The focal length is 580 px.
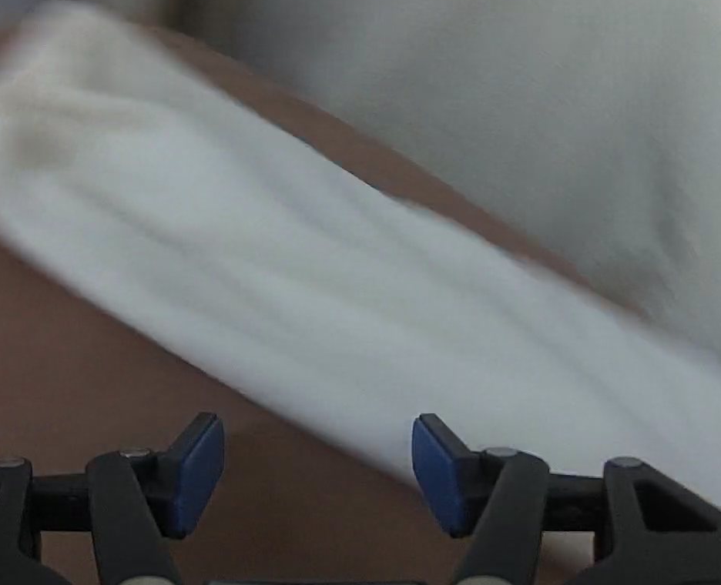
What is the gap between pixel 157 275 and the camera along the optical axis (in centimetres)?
20.3

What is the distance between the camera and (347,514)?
168 mm

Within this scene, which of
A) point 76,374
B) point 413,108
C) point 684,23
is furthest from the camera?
point 413,108

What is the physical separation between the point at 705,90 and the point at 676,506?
53.7 centimetres

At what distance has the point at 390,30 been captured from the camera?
0.629 metres

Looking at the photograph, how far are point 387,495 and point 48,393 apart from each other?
111 millimetres

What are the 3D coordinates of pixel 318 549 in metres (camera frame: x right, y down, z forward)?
(-0.011, 0.074, 0.155)

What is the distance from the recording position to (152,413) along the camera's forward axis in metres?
0.165

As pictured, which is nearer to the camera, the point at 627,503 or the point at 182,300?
the point at 627,503

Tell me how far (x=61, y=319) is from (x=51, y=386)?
28mm

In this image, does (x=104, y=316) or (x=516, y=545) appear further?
(x=104, y=316)

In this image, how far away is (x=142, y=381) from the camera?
172 mm

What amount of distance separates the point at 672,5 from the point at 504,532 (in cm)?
58.1

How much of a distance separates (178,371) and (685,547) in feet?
0.514

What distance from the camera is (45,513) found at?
0.086 meters

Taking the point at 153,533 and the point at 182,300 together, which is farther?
the point at 182,300

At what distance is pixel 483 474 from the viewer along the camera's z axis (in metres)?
0.110

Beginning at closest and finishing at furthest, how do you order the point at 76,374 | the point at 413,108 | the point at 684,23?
the point at 76,374 < the point at 684,23 < the point at 413,108

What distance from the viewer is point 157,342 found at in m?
0.185

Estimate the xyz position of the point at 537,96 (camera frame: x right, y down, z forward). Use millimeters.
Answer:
(186, -203, 559)

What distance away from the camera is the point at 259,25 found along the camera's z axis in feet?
2.608

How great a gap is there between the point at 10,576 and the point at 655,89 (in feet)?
1.986

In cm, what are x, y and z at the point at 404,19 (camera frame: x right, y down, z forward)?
(5.6, -31.5, 61.5)
